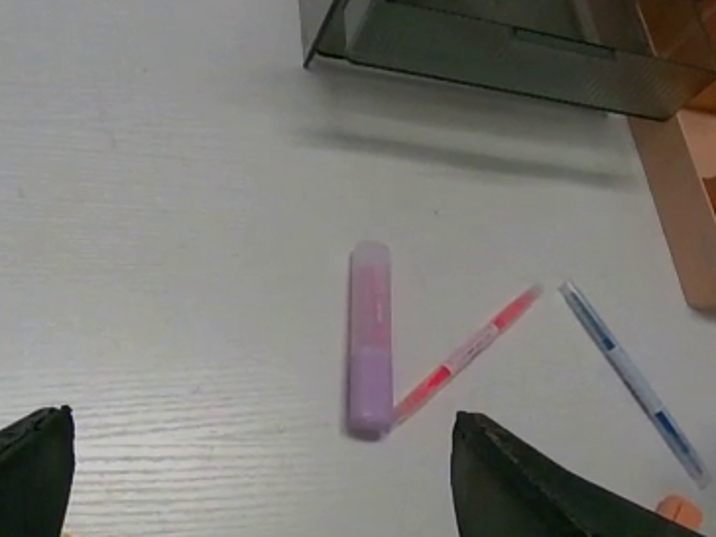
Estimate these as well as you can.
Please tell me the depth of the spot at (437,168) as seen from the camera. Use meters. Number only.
0.536
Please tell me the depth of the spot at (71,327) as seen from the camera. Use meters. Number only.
0.387
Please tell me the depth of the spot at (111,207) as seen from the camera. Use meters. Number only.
0.428
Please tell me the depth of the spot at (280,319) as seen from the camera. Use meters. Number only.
0.435
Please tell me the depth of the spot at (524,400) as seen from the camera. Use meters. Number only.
0.471
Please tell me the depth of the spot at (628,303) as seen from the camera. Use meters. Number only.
0.542
